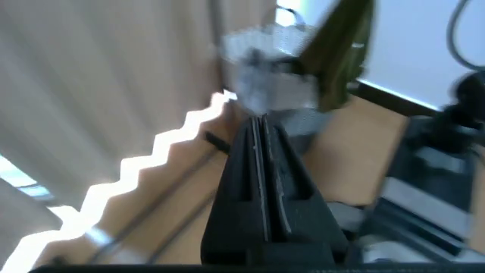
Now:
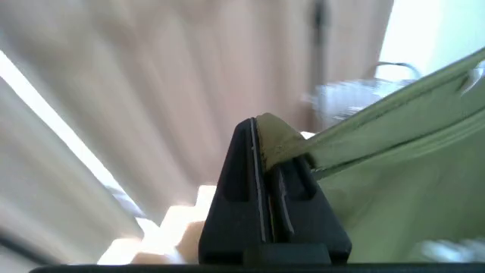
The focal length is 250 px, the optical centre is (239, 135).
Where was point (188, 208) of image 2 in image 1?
[110, 184]
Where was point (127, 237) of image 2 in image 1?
[40, 230]
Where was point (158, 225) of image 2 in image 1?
[78, 210]
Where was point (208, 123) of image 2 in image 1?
[115, 84]
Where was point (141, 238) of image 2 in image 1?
[58, 227]
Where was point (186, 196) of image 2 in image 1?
[108, 172]
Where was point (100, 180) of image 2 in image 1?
out of view
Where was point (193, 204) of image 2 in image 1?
[116, 179]
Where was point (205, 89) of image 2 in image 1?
[103, 44]
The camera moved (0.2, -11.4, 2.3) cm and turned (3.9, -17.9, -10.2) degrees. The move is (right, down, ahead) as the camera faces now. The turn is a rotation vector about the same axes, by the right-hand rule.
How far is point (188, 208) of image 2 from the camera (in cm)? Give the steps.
Match in image 1: (110, 184)
Lens distortion: small
Corrected for the turn = (110, 184) rotated by (-3.9, 17.9, 10.2) degrees = (189, 181)
Disparity in y = 181 - 208 = -27 px
Pixels from centre = 181 - 135 = 46 px
Depth = (focal length * move down - pixels from centre * move ahead) / disparity = (250 * (-11.4) - 46 * 2.3) / (-27) = (-2850 - 105.8) / (-27) = -2955.8 / (-27) = 109.5 cm
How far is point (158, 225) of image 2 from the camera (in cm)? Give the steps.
Match in image 1: (78, 210)
Lens distortion: small
Corrected for the turn = (78, 210) rotated by (-3.9, 17.9, 10.2) degrees = (160, 197)
Disparity in y = 197 - 225 = -28 px
Pixels from centre = 197 - 135 = 62 px
Depth = (focal length * move down - pixels from centre * move ahead) / disparity = (250 * (-11.4) - 62 * 2.3) / (-28) = (-2850 - 142.6) / (-28) = -2992.6 / (-28) = 106.9 cm
